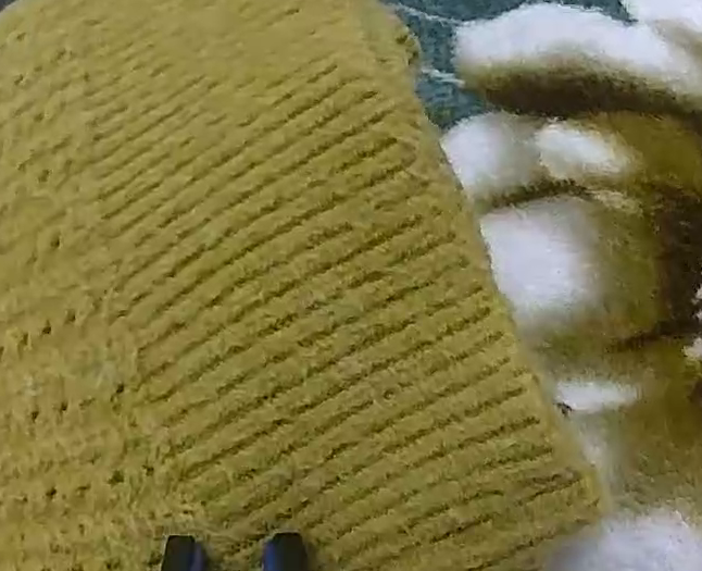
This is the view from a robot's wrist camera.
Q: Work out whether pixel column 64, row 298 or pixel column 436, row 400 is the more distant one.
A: pixel column 64, row 298
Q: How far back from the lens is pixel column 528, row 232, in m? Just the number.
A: 0.144
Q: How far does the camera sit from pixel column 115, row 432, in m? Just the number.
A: 0.125
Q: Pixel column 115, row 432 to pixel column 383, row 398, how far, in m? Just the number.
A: 0.054
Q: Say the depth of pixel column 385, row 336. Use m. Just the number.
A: 0.118
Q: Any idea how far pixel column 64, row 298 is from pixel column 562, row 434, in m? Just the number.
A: 0.105
